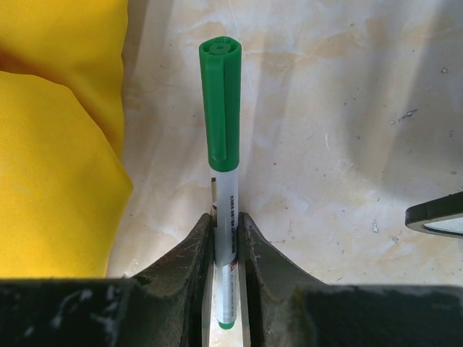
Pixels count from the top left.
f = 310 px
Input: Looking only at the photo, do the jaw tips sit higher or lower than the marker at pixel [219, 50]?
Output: lower
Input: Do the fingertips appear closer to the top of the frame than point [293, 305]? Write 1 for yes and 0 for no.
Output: 1
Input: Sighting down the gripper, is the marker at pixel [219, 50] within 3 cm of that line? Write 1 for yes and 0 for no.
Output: 0
